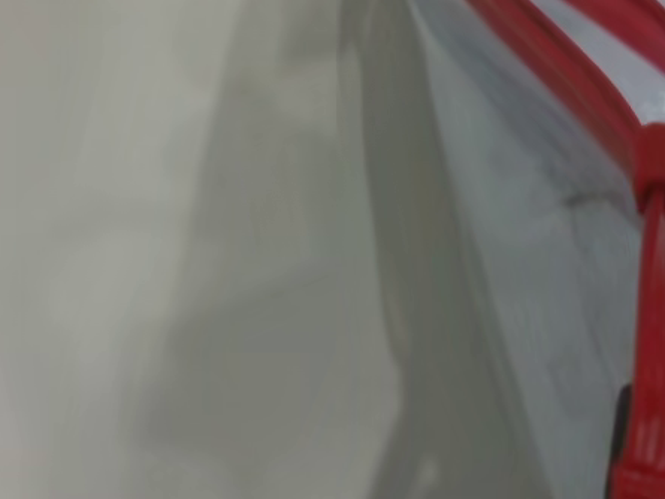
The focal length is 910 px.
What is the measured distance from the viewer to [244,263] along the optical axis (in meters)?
0.233

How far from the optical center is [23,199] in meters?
0.231

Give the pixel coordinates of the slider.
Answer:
(658,159)

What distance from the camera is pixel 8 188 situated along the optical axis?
232 millimetres

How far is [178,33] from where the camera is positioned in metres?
0.253

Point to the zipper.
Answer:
(577, 8)

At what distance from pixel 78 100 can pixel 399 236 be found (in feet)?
0.302

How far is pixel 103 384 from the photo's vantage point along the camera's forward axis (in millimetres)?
221

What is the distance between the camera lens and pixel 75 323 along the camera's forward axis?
0.224 meters

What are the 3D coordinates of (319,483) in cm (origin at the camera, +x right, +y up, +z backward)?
(-0.3, -5.6, -21.8)

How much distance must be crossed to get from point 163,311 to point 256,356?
0.084 feet

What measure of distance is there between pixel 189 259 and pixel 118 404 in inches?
1.55

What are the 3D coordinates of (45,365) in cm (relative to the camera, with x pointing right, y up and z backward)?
(-6.8, -2.8, -22.0)

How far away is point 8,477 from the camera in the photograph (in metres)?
0.213

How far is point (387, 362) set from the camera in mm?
231
